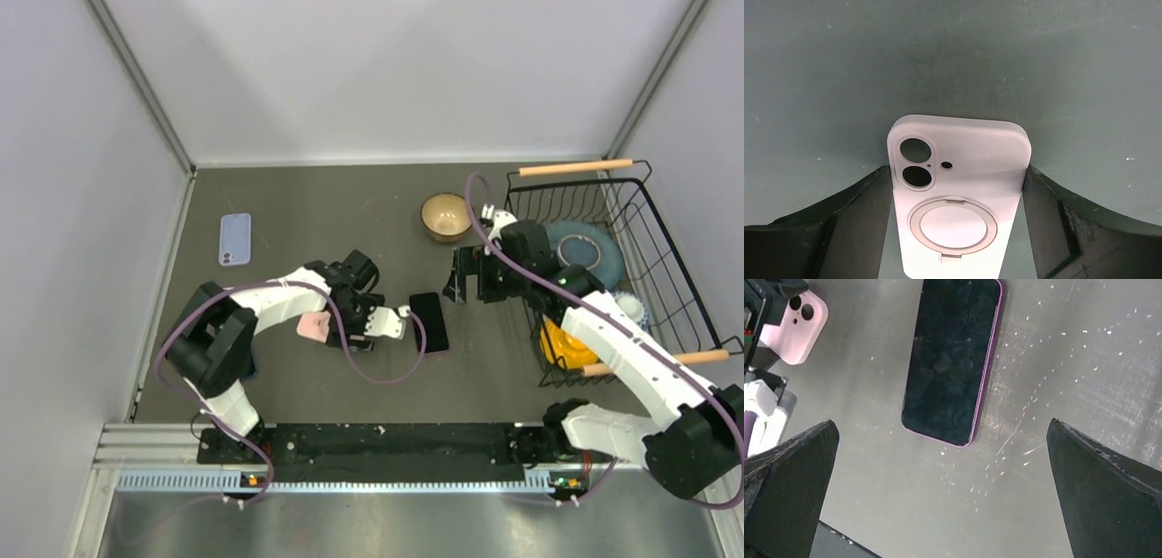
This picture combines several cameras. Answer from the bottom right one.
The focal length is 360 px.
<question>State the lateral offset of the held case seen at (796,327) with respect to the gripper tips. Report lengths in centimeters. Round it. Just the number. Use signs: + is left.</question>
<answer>+15</answer>
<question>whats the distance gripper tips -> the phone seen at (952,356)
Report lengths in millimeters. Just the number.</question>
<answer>158</answer>
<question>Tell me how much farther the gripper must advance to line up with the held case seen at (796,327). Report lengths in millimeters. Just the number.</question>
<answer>190</answer>
